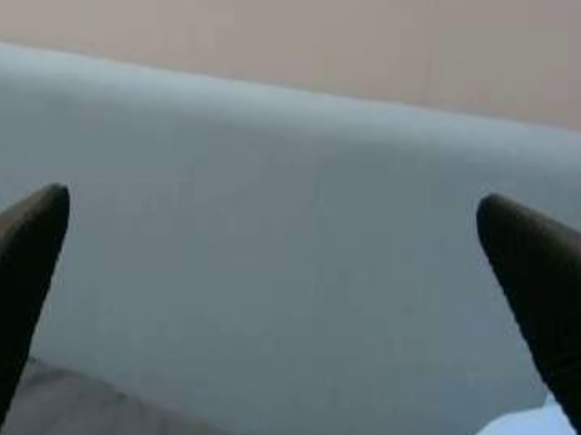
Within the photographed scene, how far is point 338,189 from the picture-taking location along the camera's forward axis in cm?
42.0

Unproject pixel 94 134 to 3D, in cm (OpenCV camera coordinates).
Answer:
(-17.2, -5.4, 43.7)

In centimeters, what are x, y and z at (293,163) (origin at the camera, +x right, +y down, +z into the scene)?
(0.1, -3.2, 42.2)

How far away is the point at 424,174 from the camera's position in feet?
1.343

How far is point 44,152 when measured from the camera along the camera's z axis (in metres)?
0.445

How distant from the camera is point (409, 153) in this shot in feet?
1.344

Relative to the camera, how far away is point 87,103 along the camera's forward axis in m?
0.437

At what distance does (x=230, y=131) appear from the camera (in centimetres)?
42.2

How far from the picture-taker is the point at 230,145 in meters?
0.423

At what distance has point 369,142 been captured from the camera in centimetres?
41.3

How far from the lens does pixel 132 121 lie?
0.433 m
